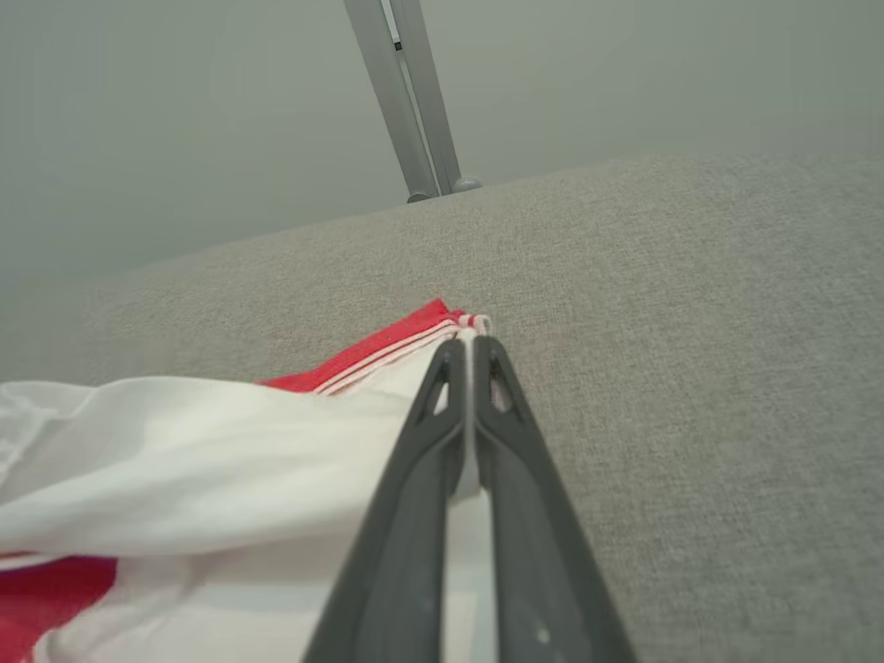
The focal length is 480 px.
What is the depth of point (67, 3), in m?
0.49
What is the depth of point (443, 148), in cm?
60.4
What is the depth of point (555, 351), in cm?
18.4
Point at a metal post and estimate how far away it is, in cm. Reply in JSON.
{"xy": [399, 84], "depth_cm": 55.1}
